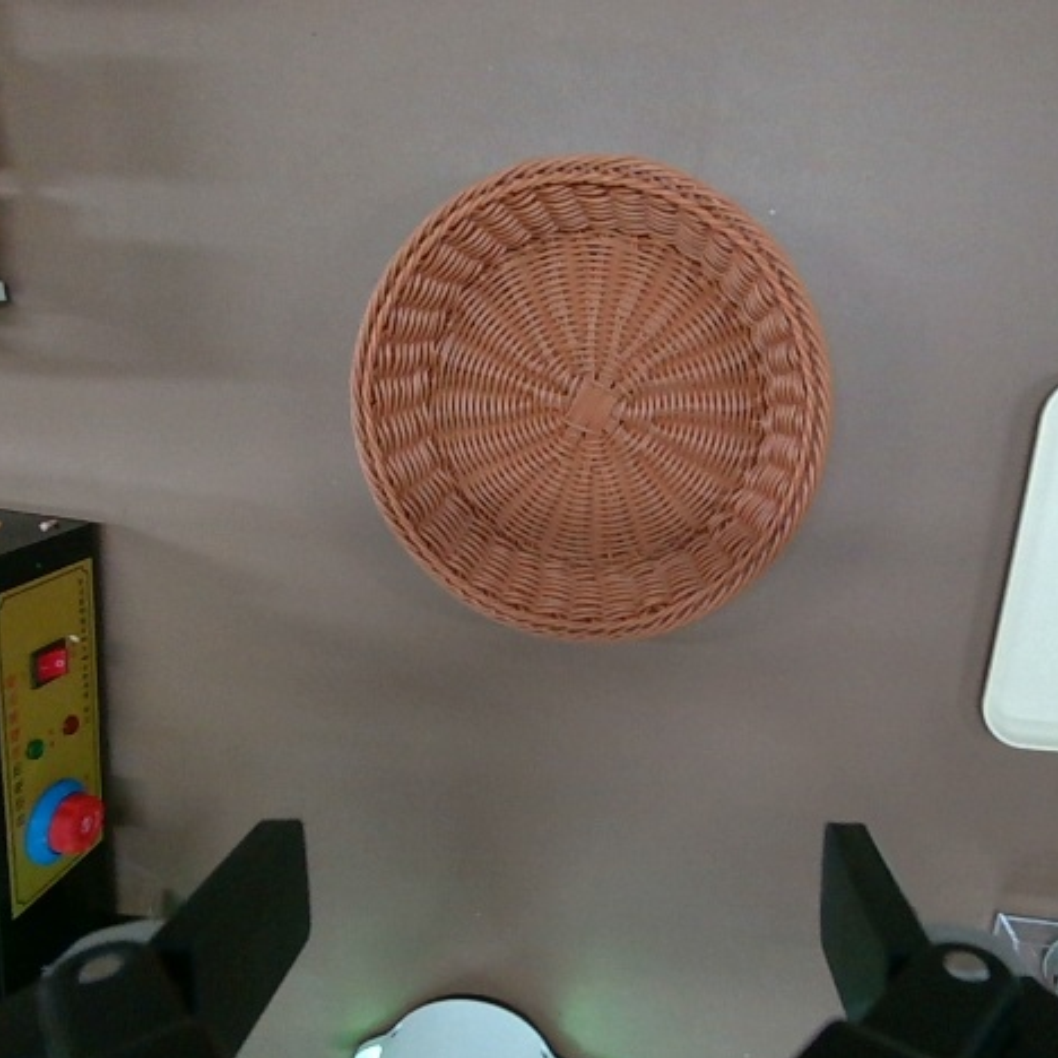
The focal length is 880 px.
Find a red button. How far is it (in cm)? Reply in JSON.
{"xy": [75, 826], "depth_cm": 61.1}
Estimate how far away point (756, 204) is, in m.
0.547
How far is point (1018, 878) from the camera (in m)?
0.661
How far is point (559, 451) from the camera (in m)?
0.580
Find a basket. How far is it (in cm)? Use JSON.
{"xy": [593, 385], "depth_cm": 56.6}
